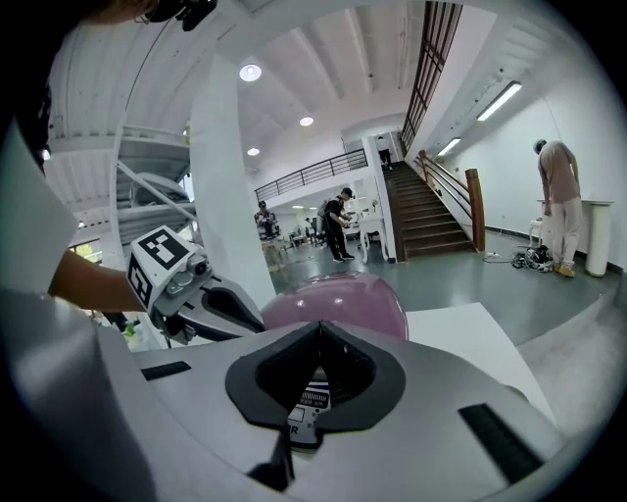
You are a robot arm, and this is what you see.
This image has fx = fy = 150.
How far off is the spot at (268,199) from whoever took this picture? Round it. Roughly 703 cm.
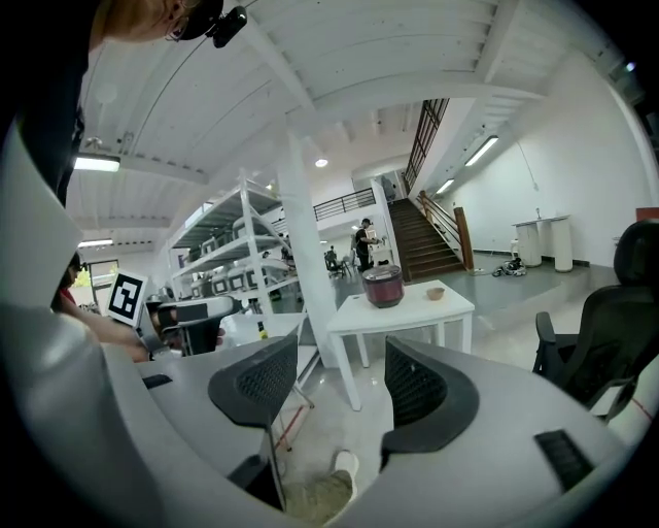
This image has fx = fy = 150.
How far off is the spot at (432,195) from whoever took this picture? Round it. Roughly 476 cm.
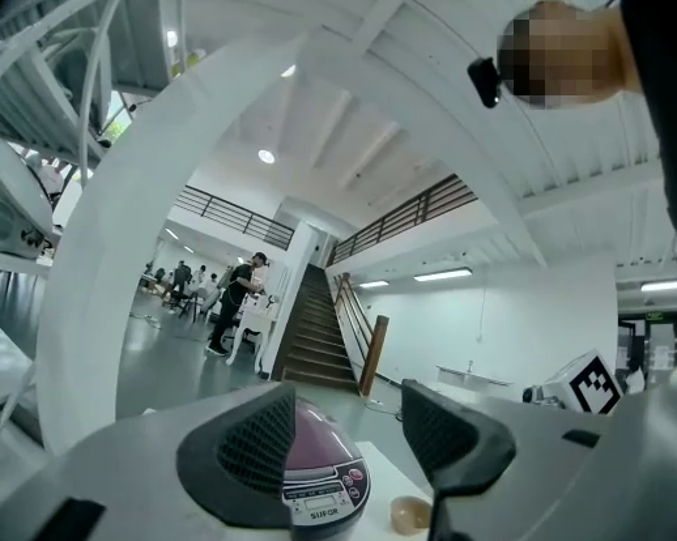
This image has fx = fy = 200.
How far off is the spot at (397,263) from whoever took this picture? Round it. Roughly 388 cm.
